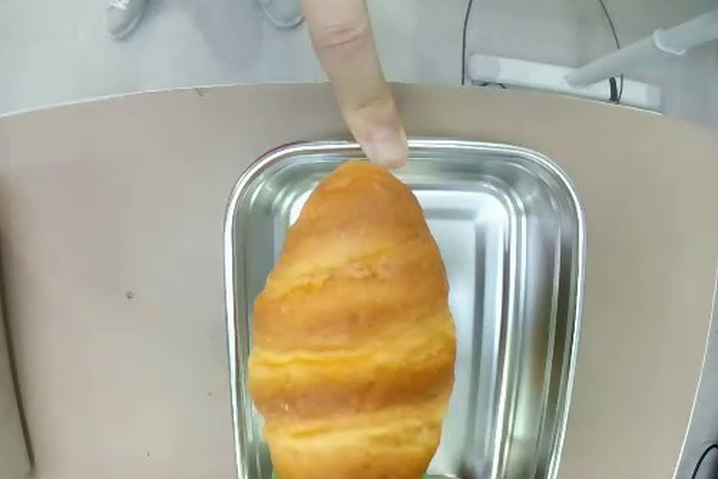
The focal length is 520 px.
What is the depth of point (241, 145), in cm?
21.9
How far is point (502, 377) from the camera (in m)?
0.231
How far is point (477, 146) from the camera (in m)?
0.161
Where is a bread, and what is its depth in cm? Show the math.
Location: (353, 357)
Edge pixels: (249, 381), (448, 399)
Span in pixels = √((448 - 249)² + (399 - 381)²) = 200 px
Actual span ≈ 4.7 cm
Distance from the camera = focal length · actual span / span in pixels = 520 · 4.7 / 200 = 12.2 cm
